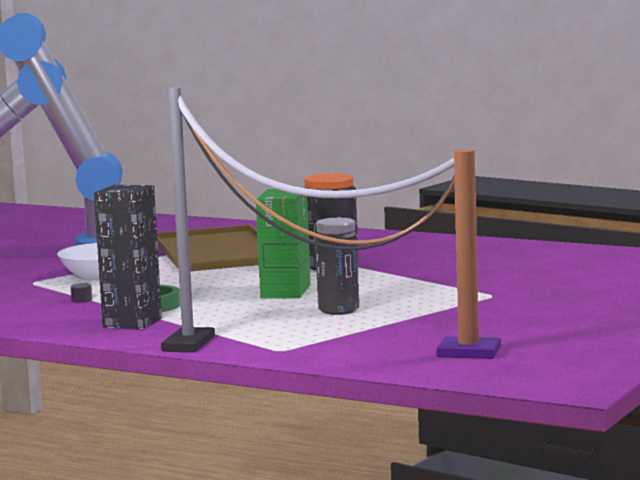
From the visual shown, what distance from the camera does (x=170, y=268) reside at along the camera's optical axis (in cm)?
302.7

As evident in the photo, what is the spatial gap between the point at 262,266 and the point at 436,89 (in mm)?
2973

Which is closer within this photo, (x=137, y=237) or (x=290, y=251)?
(x=137, y=237)

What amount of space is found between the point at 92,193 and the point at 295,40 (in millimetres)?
2556

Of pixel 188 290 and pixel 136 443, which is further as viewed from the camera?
pixel 136 443

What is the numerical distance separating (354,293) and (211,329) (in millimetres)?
239

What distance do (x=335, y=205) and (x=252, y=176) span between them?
19.54 inches

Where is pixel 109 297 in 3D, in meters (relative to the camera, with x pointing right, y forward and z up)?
(-0.312, 2.623, -0.085)

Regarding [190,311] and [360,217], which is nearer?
[190,311]

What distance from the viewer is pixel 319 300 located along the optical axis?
266.5 centimetres

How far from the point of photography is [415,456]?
4474 mm

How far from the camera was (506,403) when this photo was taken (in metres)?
2.209

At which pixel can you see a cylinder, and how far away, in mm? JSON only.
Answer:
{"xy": [81, 292], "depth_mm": 2799}

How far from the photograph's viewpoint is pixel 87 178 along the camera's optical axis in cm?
310.2

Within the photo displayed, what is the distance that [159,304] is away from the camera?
2667 mm

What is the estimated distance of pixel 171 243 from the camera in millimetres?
3223

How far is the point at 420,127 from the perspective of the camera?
5.680m

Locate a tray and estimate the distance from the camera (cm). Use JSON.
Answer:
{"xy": [215, 247], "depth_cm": 317.2}

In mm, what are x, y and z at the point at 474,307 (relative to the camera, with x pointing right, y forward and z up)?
(209, 2398, -91)
